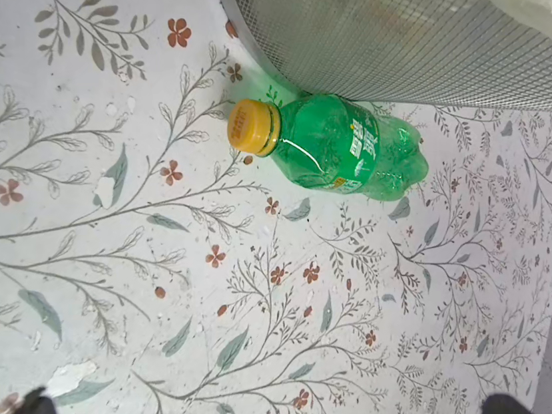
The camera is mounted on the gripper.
From the viewpoint of this photo, the surface at (x=50, y=358) is 246 millimetres away.
The surface at (x=156, y=257) lies at roughly 274 millimetres from the camera.
Given the surface at (x=383, y=357) and the surface at (x=4, y=271), the farther one from the lens is the surface at (x=383, y=357).
Between the surface at (x=186, y=202) and the surface at (x=409, y=61), the one lying at greater depth is the surface at (x=186, y=202).
Along the camera's viewing axis, the surface at (x=58, y=247) is 240 millimetres out.
In the real scene, the surface at (x=50, y=358) and the surface at (x=58, y=247) are separated by 56 millimetres, point to point.
